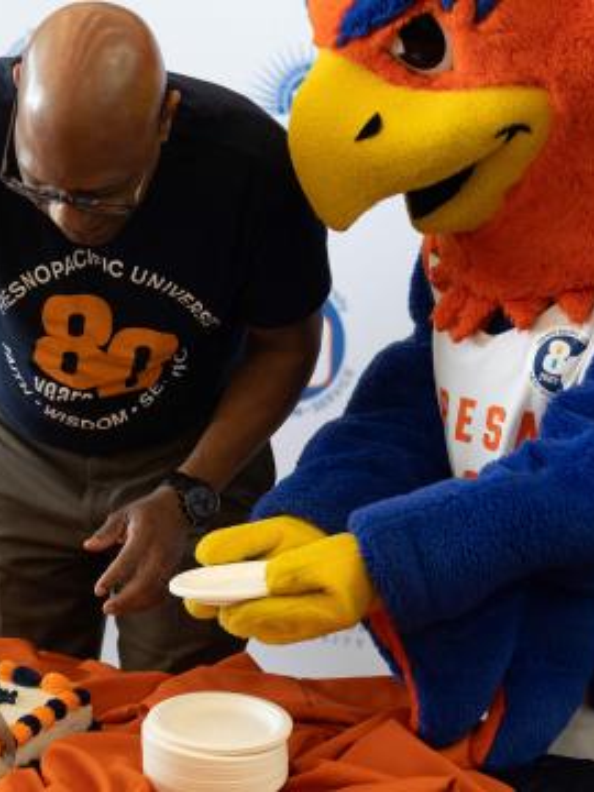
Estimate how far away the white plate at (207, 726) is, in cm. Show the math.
Endpoints: (143, 719), (293, 727)
Real size ≈ 12.9 cm
Size in pixels = √((293 − 143)² + (727 − 719)²) = 150 px
Focal length ≈ 1410 px
Distance = focal length × real size / size in pixels = 1410 × 12.9 / 150 = 121.3 cm
